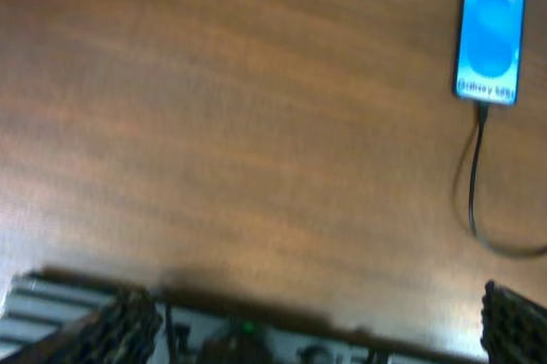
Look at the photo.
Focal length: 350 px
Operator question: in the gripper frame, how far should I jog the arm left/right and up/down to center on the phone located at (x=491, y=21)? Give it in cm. right: 18.9 cm, then up: 6.5 cm
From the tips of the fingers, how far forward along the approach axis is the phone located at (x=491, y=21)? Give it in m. around 0.357 m
